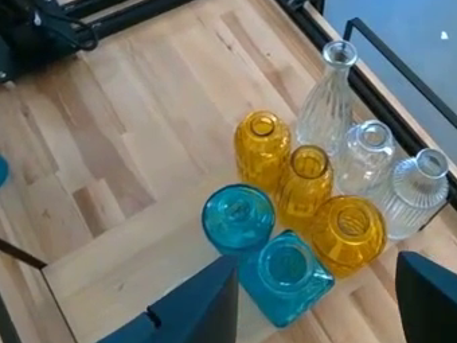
With col = 1 - int(2 * x / width), which index would the amber vase at (305, 176) get, column 1 or column 0? column 0
Which of the amber vase at (305, 176) or the amber-yellow vase at (347, 238) sits with a smaller gap to the image's upper border? the amber vase
Suppose the picture were reflected as in a mirror. Where would the amber-yellow vase at (347, 238) sit relative to the gripper, left or right? left
Tapping the amber-yellow vase at (347, 238) on its right edge sends it which way, away from the centre or toward the centre of the image? toward the centre
